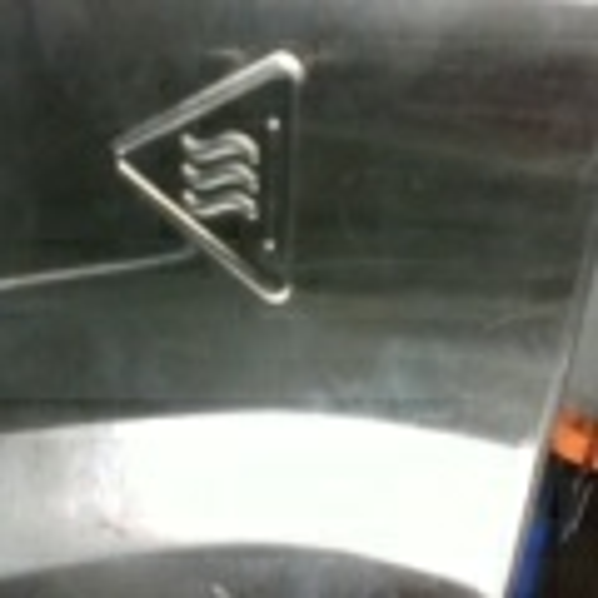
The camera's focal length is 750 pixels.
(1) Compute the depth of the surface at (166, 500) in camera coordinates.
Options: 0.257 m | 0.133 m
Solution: 0.133 m
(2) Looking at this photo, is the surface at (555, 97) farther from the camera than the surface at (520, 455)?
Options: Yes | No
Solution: No
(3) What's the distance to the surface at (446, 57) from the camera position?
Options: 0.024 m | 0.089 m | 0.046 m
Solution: 0.089 m
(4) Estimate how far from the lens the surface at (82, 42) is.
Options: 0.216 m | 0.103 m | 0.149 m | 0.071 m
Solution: 0.103 m
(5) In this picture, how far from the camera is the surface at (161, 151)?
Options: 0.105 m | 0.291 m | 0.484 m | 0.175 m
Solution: 0.105 m
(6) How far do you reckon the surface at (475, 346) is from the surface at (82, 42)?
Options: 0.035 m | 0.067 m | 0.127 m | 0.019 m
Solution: 0.067 m
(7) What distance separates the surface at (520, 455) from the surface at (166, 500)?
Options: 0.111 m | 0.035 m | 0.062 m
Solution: 0.062 m
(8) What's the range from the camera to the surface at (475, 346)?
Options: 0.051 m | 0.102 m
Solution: 0.102 m
